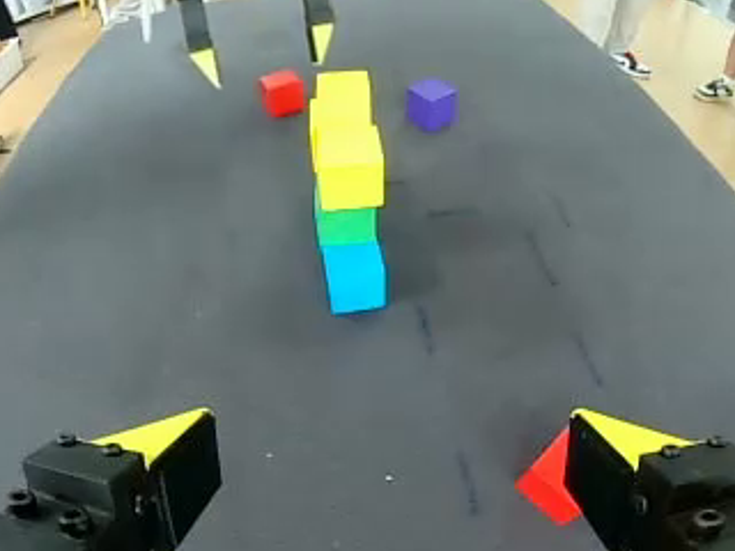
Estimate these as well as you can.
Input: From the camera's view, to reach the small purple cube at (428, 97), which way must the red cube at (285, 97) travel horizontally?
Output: Right
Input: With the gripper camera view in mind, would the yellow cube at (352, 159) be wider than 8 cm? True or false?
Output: False
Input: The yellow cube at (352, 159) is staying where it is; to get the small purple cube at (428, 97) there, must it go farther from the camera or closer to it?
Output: Closer
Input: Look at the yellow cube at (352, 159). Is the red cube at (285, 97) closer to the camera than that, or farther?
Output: Farther
